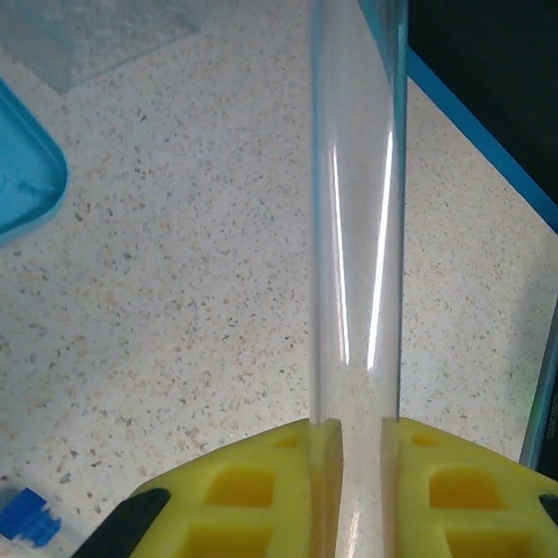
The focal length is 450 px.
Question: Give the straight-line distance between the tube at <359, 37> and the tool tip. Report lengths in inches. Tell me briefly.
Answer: From the fingertips, the distance to the tube at <359, 37> comes to 2.9 inches.

